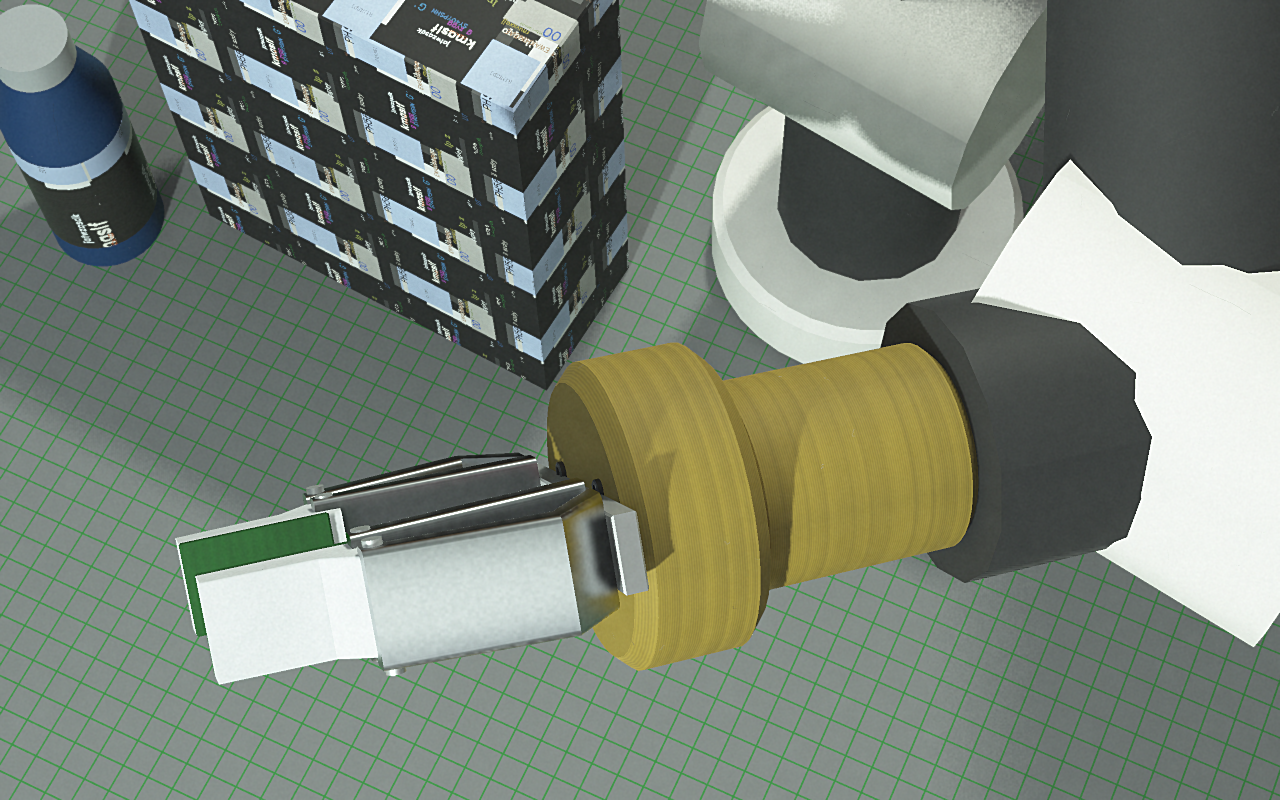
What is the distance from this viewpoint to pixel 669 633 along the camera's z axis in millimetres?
496

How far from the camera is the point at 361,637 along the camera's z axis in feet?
1.53

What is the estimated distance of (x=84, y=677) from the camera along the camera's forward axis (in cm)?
80.2

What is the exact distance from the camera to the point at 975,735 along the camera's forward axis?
2.585 ft

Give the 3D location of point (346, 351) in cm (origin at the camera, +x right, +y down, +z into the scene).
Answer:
(-11.9, -2.0, 86.2)

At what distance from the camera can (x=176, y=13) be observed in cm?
74.6

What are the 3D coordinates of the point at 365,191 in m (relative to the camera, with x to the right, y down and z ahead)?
(-0.101, -0.077, 0.786)

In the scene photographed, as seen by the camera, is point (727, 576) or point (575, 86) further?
point (575, 86)

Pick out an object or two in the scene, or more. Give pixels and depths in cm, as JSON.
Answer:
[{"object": "bottle", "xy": [74, 141], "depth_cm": 80.2}]

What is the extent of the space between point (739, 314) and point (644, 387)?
14.38 inches

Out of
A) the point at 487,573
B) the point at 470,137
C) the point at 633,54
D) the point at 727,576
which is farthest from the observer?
the point at 633,54

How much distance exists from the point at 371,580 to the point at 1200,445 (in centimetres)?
20.4

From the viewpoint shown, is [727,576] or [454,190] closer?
[727,576]

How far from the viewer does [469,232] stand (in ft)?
2.52

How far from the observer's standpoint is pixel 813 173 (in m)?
0.79

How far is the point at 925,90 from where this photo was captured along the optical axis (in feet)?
2.28

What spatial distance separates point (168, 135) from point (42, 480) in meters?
0.16

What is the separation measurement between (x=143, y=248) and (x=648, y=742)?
0.30 meters
